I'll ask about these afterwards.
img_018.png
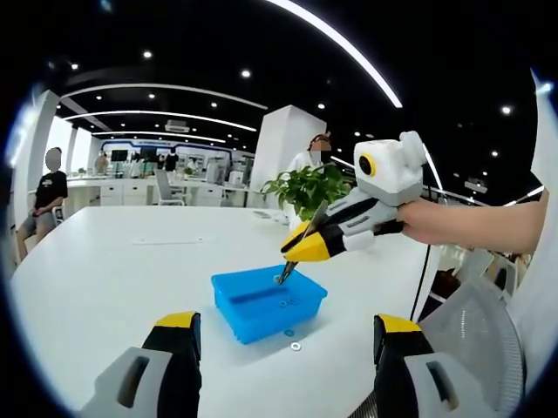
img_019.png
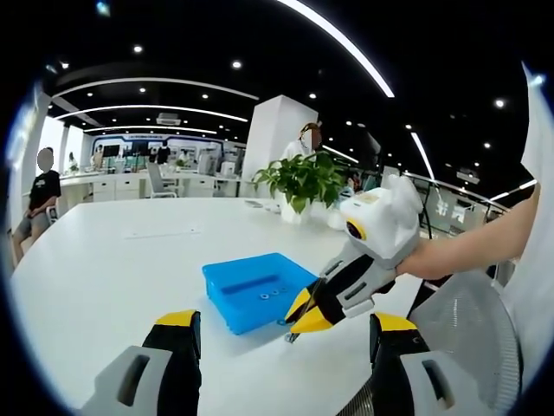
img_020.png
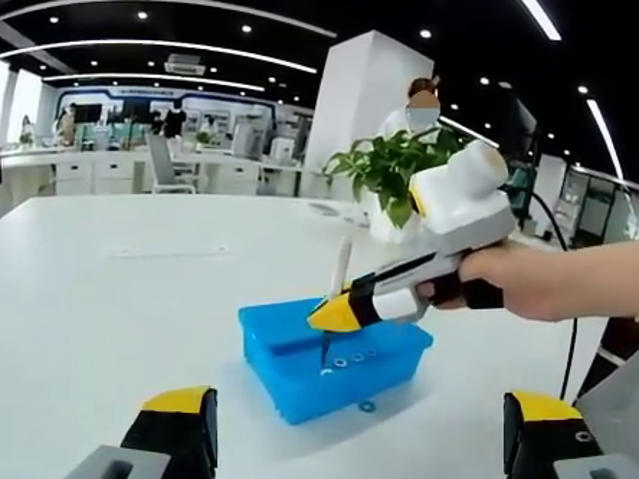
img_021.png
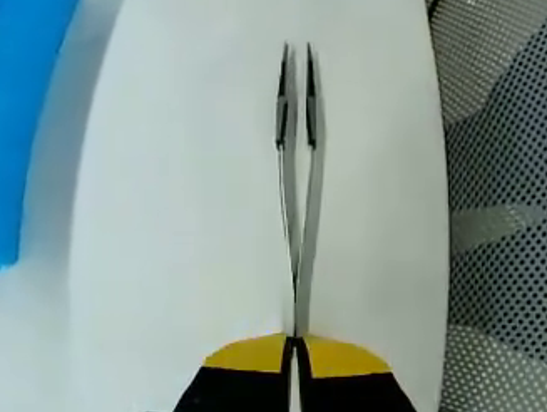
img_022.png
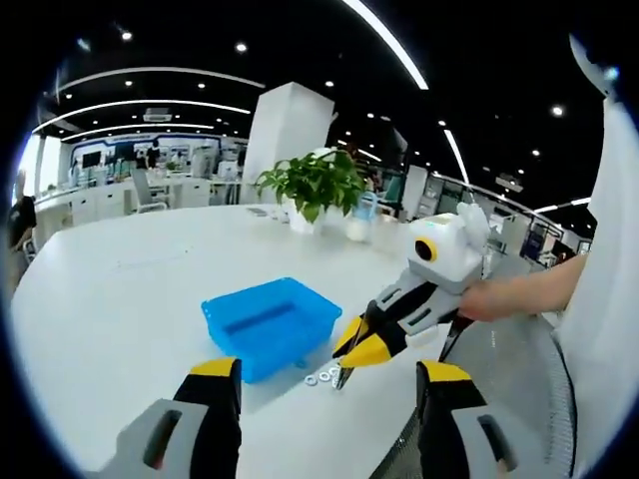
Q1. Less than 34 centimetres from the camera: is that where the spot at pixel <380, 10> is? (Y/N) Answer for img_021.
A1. Y

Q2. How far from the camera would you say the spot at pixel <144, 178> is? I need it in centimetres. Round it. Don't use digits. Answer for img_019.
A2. one hundred ninety-eight centimetres

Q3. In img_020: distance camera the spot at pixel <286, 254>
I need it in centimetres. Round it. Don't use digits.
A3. sixty-two centimetres

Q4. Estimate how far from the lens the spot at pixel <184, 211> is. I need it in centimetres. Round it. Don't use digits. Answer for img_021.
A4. fourteen centimetres

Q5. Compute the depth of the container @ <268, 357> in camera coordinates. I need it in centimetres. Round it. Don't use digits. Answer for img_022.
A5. twenty-one centimetres

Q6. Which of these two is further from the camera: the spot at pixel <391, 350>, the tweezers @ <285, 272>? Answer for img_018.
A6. the tweezers @ <285, 272>

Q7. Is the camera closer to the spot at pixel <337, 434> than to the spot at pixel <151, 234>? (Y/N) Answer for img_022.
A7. Y

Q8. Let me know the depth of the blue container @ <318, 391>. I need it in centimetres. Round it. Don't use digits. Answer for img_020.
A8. twenty-two centimetres

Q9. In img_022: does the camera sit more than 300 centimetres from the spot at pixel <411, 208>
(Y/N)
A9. Y

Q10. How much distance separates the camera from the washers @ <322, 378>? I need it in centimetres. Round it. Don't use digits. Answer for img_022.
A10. twenty-four centimetres

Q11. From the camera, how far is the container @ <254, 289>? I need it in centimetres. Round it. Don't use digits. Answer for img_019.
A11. thirty-three centimetres

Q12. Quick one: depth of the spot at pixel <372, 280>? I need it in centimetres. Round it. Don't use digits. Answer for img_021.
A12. thirteen centimetres

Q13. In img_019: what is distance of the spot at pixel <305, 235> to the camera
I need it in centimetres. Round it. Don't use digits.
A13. seventy centimetres

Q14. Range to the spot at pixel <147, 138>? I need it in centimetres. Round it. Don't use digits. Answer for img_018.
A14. three hundred seventy-seven centimetres

